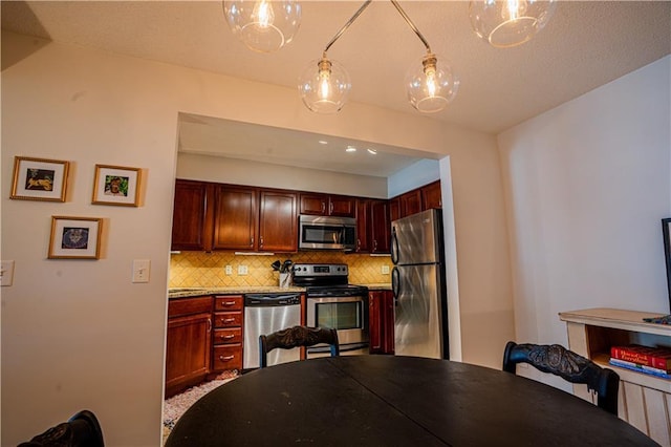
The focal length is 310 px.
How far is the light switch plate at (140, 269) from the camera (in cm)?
182.8
